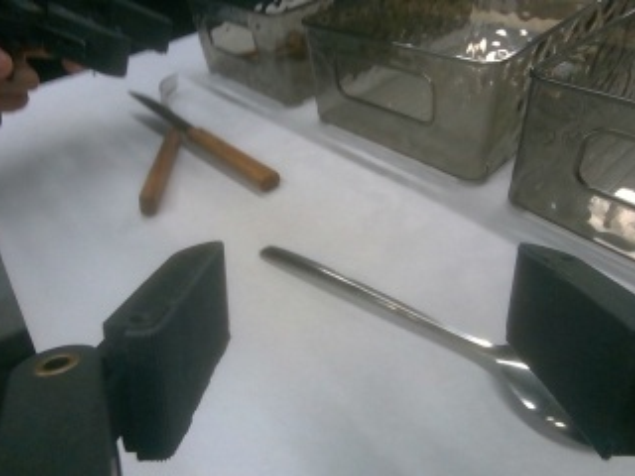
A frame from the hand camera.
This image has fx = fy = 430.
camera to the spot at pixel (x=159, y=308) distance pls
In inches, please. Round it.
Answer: roughly 3 inches
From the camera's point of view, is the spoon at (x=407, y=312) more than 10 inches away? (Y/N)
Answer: N
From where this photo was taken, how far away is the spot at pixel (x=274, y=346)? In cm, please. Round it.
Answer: roughly 20 centimetres
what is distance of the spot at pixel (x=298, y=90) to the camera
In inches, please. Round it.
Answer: roughly 14 inches
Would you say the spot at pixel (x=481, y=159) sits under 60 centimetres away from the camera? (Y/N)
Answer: Y
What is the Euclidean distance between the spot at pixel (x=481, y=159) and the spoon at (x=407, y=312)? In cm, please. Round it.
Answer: roughly 11 centimetres
